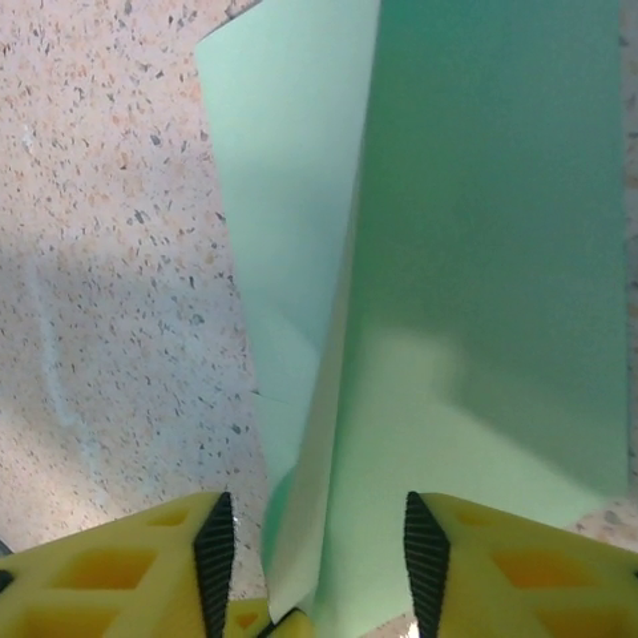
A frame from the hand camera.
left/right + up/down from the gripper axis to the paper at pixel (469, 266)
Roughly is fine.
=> Right by 3 cm / up by 4 cm.
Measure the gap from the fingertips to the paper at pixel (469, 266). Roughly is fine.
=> 5 cm.
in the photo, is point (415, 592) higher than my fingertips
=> No.
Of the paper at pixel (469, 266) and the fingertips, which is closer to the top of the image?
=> The paper at pixel (469, 266).
